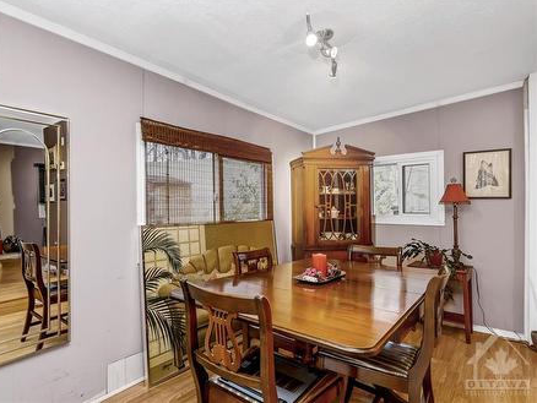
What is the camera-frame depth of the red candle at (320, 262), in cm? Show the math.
Edges: (322, 253), (322, 275)
Actual size across the view ≈ 14.1 cm
Apparent size = 275 − 253 = 22 px
Focal length ≈ 320 px
Depth = focal length × actual size / apparent size = 320 × 14.1 / 22 = 205.1 cm
